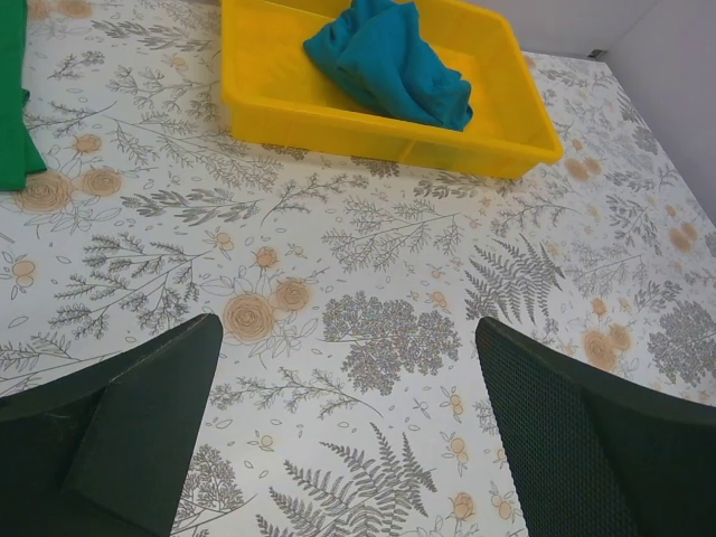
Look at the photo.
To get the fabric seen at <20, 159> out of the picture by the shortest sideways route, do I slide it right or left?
left

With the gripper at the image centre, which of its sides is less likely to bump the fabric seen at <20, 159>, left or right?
right

